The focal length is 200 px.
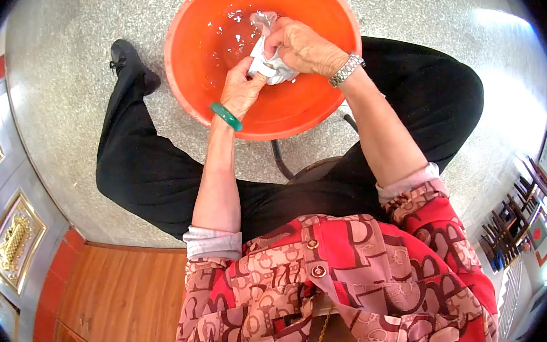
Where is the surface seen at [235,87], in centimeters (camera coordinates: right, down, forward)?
(-5.5, -12.3, 26.8)

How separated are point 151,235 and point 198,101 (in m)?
0.91

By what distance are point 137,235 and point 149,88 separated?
0.86m

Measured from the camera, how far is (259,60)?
274mm

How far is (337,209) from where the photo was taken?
0.951ft

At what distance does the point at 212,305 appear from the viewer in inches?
5.90

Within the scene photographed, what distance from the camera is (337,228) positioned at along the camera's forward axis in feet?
0.64

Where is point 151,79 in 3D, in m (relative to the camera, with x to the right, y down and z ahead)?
(-0.349, -0.269, 0.446)

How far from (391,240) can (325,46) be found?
0.746ft

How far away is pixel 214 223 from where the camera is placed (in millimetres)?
268

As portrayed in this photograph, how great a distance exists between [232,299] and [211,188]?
0.514 feet

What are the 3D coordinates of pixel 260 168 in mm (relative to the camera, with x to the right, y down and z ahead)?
(-46, -9, 714)

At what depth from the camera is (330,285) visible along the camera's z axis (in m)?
0.14

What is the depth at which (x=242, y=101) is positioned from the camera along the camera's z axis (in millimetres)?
275

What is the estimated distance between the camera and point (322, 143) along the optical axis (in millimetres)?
674

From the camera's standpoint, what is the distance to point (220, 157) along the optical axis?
0.28 meters

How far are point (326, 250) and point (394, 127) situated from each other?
0.16m
